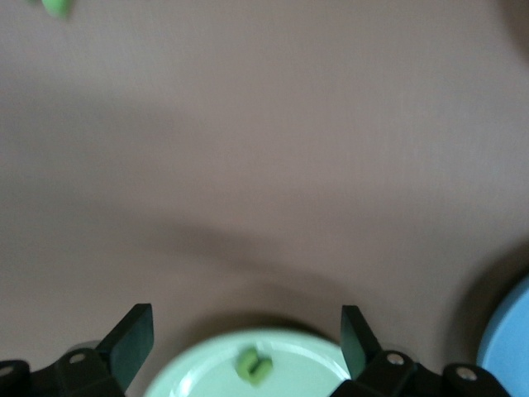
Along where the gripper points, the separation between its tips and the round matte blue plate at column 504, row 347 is 0.059 m.
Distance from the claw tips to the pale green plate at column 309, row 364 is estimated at 0.110 m.
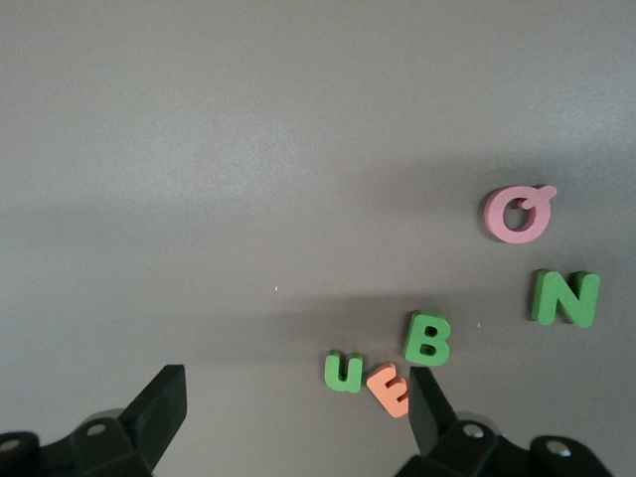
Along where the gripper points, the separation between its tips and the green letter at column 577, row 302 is 0.053 m.
